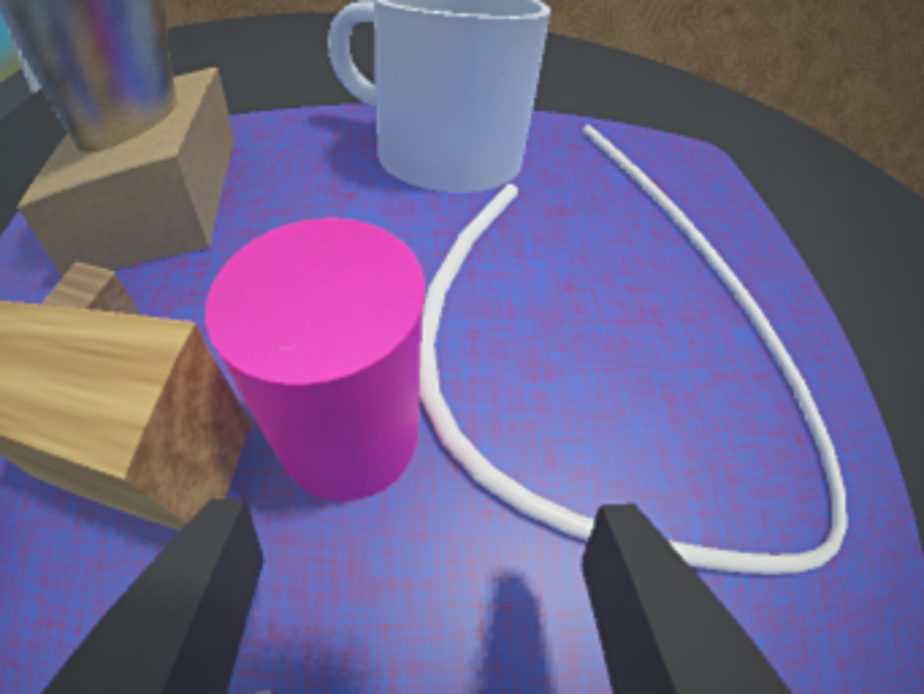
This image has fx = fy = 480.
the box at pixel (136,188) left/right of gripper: left
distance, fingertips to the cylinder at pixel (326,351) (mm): 37
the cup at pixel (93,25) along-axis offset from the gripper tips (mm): 77
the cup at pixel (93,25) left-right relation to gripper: left
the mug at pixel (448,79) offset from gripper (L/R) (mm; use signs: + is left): -8
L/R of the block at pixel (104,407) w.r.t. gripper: left
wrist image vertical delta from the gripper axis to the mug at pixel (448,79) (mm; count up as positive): +88
